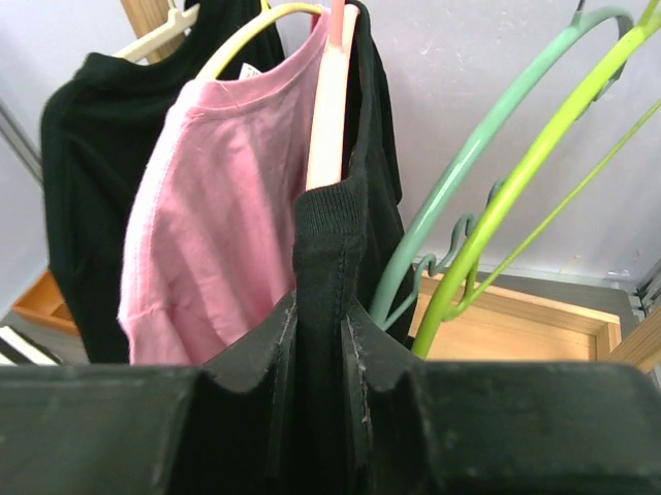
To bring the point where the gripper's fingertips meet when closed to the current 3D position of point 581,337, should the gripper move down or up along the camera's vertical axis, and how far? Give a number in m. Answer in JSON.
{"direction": "down", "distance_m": 0.117}

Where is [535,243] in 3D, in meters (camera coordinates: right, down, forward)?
(0.368, -0.014, 0.706)

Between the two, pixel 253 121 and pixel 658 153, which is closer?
pixel 253 121

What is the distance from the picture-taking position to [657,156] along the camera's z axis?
0.54m

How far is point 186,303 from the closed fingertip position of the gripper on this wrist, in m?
0.16

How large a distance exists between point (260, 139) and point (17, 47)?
2.035ft

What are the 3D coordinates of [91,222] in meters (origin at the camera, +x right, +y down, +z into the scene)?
(-0.156, -0.020, 0.270)

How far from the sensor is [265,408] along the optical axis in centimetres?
6.0

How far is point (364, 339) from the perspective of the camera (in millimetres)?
96

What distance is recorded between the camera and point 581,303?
69.2cm

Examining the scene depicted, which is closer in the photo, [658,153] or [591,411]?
[591,411]

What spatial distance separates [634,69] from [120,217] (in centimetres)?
57.7

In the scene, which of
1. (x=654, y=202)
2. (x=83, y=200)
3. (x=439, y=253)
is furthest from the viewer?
(x=439, y=253)

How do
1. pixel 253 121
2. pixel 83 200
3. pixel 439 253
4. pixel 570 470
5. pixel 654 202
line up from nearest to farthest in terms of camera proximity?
pixel 570 470 < pixel 83 200 < pixel 253 121 < pixel 654 202 < pixel 439 253

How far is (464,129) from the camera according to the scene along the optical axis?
0.58 meters

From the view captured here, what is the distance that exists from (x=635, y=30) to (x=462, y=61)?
29.9cm

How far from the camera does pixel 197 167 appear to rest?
26.0 centimetres

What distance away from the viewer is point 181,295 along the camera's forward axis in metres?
0.28

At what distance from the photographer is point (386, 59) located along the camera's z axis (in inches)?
21.09

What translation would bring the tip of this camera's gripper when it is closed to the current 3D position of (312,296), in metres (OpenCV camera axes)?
(-0.002, -0.005, -0.028)

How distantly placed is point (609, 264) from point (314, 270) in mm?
765

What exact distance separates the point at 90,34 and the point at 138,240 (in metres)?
0.54

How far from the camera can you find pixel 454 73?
52.8cm

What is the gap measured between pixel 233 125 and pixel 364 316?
0.21 meters

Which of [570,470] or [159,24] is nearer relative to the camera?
[570,470]

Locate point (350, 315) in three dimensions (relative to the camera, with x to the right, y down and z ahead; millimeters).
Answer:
(7, 18, 116)

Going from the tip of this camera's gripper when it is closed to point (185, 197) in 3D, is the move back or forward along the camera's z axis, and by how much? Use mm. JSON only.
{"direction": "forward", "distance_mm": 105}
